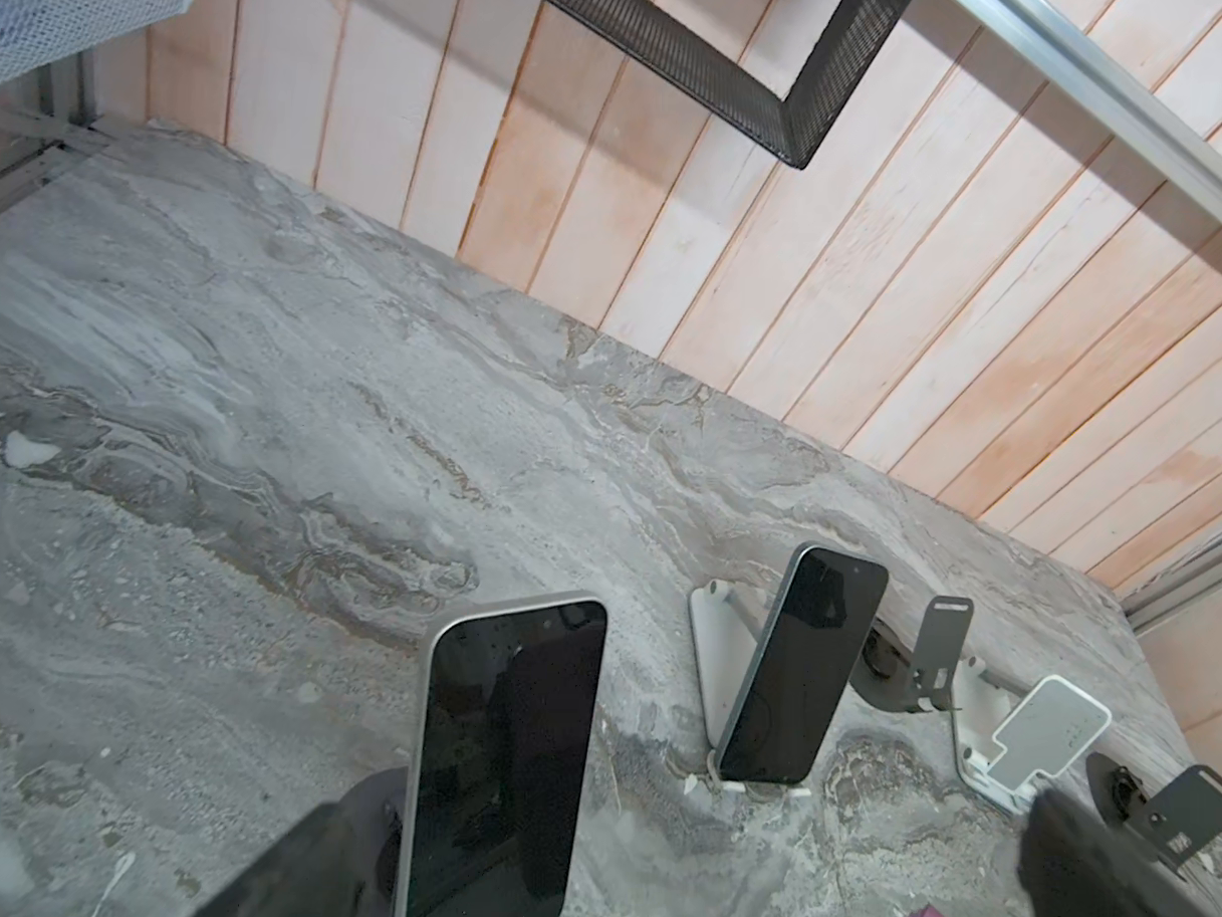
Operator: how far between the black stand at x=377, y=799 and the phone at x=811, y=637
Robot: About 24.2 centimetres.
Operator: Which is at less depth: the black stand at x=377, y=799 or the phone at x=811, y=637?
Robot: The black stand.
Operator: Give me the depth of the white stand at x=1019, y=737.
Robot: About 51.3 centimetres.
